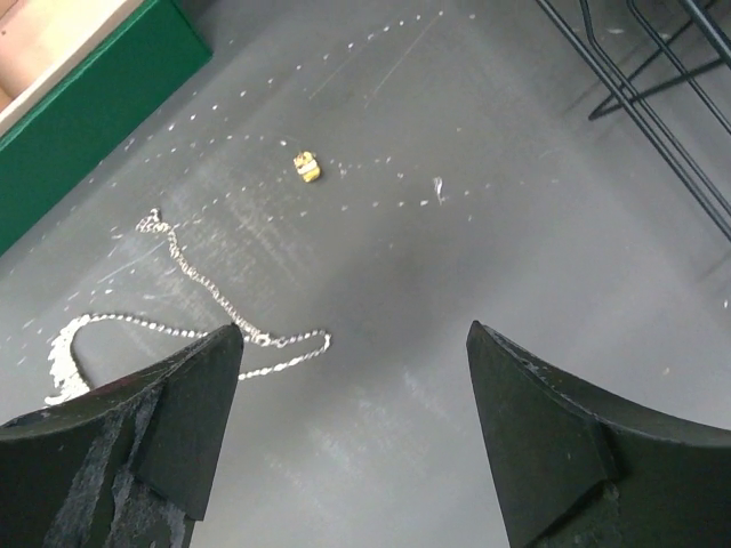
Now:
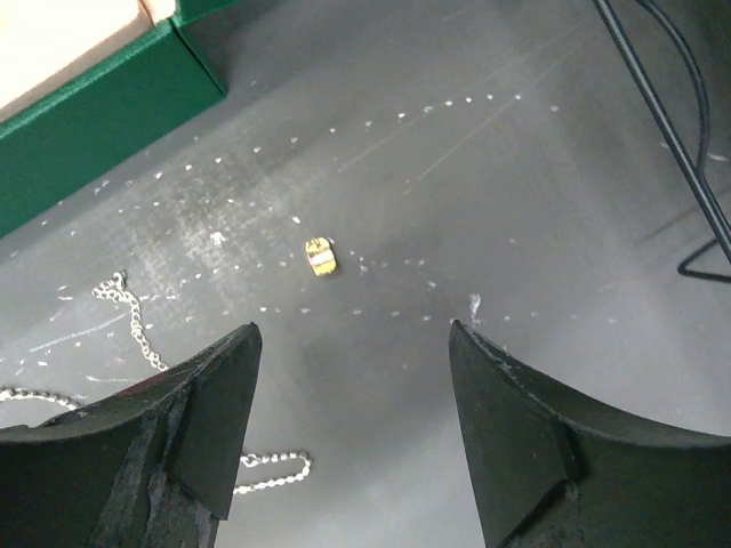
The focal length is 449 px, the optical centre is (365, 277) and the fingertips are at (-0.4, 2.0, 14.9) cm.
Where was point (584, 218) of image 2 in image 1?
[514, 101]
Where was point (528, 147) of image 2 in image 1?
[456, 52]
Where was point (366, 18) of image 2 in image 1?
out of view
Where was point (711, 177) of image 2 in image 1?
[612, 49]
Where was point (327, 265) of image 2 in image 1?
[313, 171]
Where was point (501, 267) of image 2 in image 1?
[454, 152]
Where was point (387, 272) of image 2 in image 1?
[362, 171]
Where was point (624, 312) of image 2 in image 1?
[563, 172]
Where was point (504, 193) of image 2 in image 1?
[444, 92]
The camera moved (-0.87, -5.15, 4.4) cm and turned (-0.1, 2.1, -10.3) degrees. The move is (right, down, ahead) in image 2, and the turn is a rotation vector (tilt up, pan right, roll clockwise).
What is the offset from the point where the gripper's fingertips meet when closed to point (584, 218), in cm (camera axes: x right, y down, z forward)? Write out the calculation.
Same point in image 1: (514, 101)
Lens distortion: small
With the camera's turn undone = (514, 101) rotated by (0.1, -2.1, 10.3) degrees = (525, 130)
Parallax in y = 130 - 218 = -88 px
Pixels from centre = 130 - 277 = -147 px
Depth = (focal length · move down - pixels from centre · move ahead) / parallax = (449 · (-5.15) - (-147) · 4.4) / (-88) = (-2312.35 - (-646.8)) / (-88) = -1665.55 / (-88) = 18.9 cm
Right of the camera = (x - centre x) · depth / focal length = (584 - 365) · 18.9 / 449 = 9.2 cm
Down from the camera = (y - centre y) · depth / focal length = (218 - 277) · 18.9 / 449 = -2.5 cm
Offset = (right, down, depth) - fingertips = (9.2, -2.5, 18.9) - (-0.4, 2.0, 14.9) = (9.6, -4.5, 4.0) cm
Is that point where the fingertips would close? no
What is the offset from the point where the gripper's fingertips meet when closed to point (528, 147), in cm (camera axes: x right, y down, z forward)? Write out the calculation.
Same point in image 1: (456, 52)
Lens distortion: small
With the camera's turn undone = (456, 52) rotated by (0.1, -2.1, 10.3) degrees = (478, 71)
Parallax in y = 71 - 147 = -76 px
Pixels from centre = 71 - 277 = -206 px
Depth = (focal length · move down - pixels from centre · move ahead) / parallax = (449 · (-5.15) - (-206) · 4.4) / (-76) = (-2312.35 - (-906.4)) / (-76) = -1405.95 / (-76) = 18.5 cm
Right of the camera = (x - centre x) · depth / focal length = (528 - 365) · 18.5 / 449 = 6.7 cm
Down from the camera = (y - centre y) · depth / focal length = (147 - 277) · 18.5 / 449 = -5.4 cm
Offset = (right, down, depth) - fingertips = (6.7, -5.4, 18.5) - (-0.4, 2.0, 14.9) = (7.1, -7.4, 3.6) cm
Is that point where the fingertips would close? no
